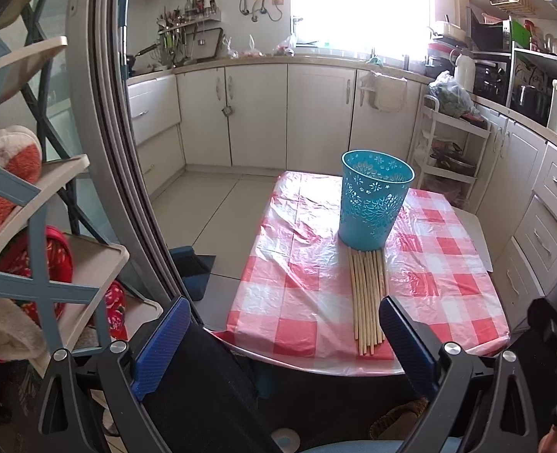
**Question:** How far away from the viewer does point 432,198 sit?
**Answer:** roughly 22.5 inches

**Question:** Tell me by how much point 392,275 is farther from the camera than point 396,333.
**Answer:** roughly 11.4 inches

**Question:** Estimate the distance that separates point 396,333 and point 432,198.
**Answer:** roughly 25.0 inches

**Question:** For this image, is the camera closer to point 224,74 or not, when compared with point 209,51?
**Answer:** yes

